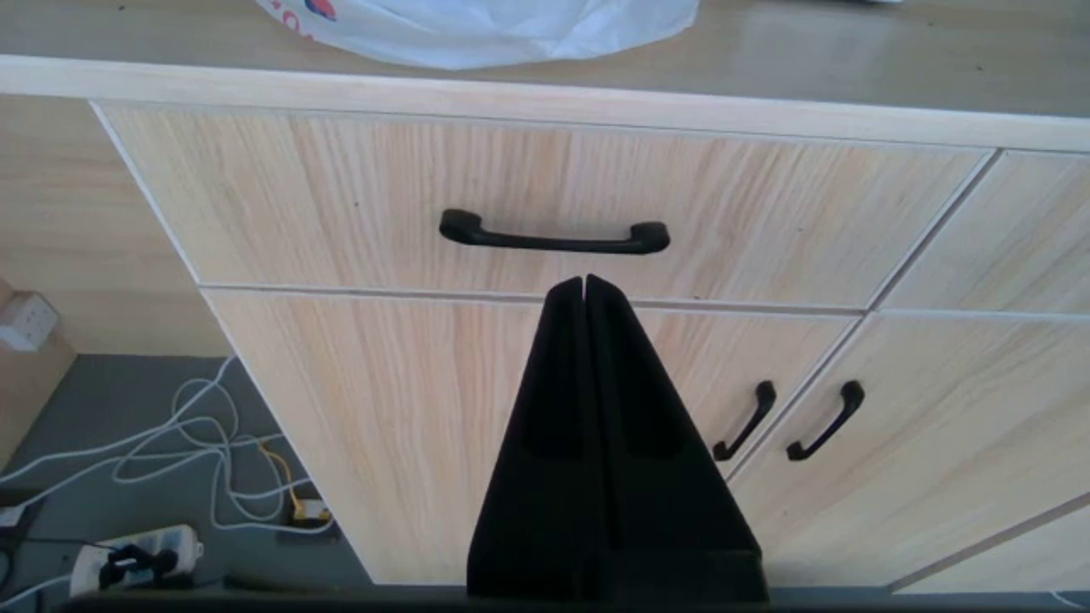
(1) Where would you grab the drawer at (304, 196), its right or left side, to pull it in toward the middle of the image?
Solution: Right.
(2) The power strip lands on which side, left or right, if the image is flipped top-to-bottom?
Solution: Left.
